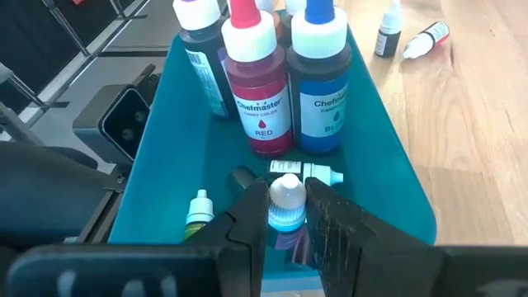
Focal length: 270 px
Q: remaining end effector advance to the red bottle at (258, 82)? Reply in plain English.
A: Looking down the gripper's axis, the fingertips are behind the red bottle at (258, 82) by 51 mm.
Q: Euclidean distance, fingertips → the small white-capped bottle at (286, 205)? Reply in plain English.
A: Right now, the small white-capped bottle at (286, 205) is 10 mm from the gripper tips.
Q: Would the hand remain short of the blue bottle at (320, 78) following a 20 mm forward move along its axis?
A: yes
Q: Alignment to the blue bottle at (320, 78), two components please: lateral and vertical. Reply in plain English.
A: In the plane perpendicular to the gripper's axis, the tool must move to align with the blue bottle at (320, 78) by 19 mm right and 41 mm up.
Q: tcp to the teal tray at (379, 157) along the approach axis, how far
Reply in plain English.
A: Counting only the direction the gripper points, the teal tray at (379, 157) is ahead of the jaw tips by 29 mm.
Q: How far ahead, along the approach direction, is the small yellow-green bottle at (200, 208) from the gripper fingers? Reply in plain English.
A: The gripper's remaining advance to be level with the small yellow-green bottle at (200, 208) is 45 mm.
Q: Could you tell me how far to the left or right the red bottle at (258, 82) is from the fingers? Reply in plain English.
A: The left/right displacement of the red bottle at (258, 82) relative to the tool tip is 13 mm left.
